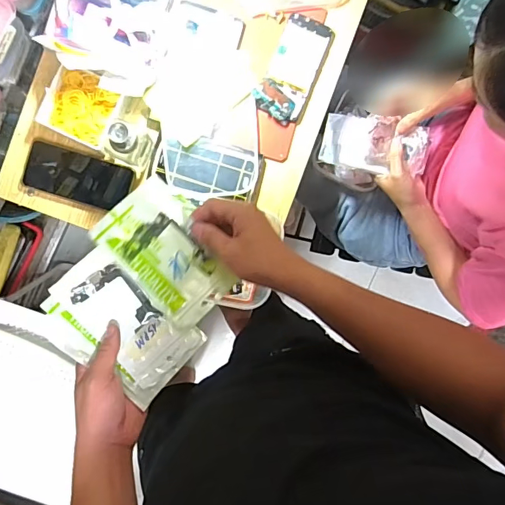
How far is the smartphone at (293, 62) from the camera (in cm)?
67.9
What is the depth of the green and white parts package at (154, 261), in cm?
48.9
